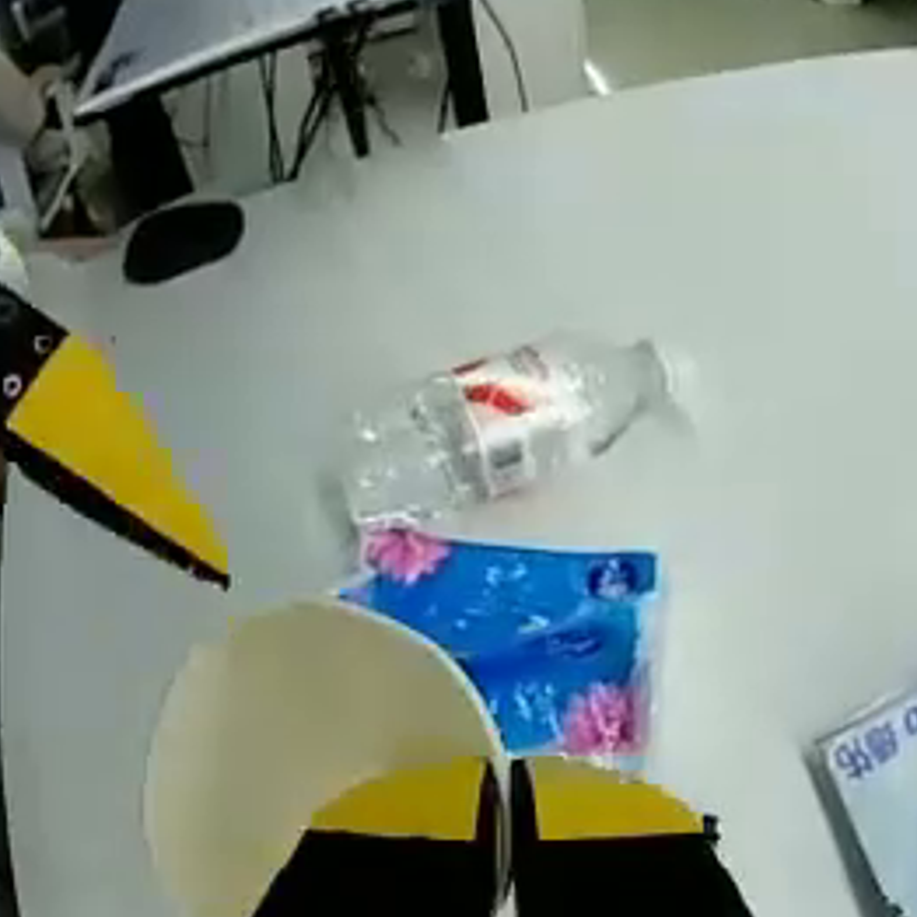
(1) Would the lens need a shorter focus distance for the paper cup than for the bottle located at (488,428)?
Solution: yes
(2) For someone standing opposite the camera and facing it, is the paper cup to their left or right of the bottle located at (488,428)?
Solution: right
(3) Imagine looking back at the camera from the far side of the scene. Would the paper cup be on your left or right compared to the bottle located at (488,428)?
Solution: right
